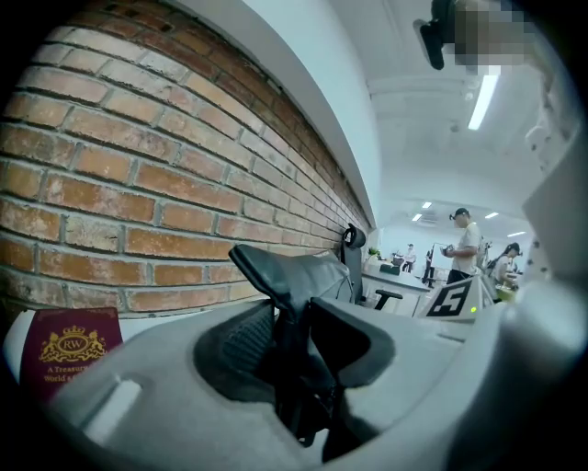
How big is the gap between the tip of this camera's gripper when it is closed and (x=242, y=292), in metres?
0.329

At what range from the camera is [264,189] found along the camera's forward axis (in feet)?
1.268

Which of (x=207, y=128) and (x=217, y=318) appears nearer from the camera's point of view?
(x=217, y=318)

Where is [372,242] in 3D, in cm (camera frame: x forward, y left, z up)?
(250.7, -154.7, -16.5)

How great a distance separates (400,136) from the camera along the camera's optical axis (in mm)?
1675

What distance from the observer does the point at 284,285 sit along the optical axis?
10.1 centimetres

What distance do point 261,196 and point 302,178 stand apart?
22.5 cm

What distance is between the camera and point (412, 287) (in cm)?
106.0

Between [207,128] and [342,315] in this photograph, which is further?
[207,128]

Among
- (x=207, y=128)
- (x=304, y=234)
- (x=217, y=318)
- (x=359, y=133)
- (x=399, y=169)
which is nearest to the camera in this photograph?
(x=217, y=318)

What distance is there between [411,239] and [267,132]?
424.3 cm

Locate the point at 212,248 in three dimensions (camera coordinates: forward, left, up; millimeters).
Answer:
(290, 185, -34)

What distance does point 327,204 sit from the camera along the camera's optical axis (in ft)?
2.452

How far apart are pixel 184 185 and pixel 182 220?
69mm

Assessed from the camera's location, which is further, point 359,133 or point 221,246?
point 359,133

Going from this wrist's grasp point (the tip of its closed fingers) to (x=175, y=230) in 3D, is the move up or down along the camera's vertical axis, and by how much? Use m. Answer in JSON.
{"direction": "up", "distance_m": 0.060}

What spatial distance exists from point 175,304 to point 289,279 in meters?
0.301

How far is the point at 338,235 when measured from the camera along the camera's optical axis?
3.234 feet

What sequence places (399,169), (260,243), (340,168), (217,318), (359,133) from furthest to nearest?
(399,169) → (340,168) → (359,133) → (260,243) → (217,318)

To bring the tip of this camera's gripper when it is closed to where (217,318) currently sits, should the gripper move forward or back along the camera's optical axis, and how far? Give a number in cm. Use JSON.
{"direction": "back", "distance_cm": 4.3}

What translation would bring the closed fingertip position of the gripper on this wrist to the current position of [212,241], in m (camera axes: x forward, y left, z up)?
(0.179, 0.192, 0.036)

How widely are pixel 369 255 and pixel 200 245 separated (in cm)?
163.0

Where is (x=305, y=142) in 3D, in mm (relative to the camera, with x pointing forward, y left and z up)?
(505, -48, 376)

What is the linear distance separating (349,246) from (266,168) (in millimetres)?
748

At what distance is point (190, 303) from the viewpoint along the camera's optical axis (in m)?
0.255

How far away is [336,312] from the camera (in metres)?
0.077

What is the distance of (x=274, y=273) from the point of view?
0.335 ft
